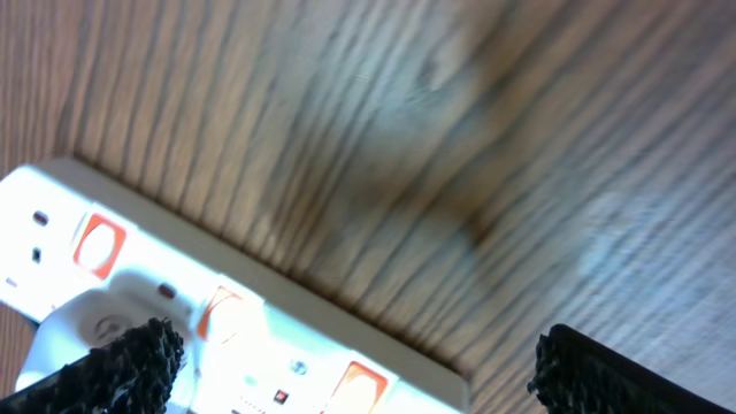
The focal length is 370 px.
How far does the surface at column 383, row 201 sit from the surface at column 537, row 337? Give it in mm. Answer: 73 millimetres.
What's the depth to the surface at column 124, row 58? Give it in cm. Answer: 13.2 centimetres.
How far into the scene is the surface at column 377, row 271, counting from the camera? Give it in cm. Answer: 13.7 centimetres.
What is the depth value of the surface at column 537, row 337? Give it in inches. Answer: 5.2 inches.
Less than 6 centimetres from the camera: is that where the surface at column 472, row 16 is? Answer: No.
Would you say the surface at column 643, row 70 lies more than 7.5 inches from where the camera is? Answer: No.
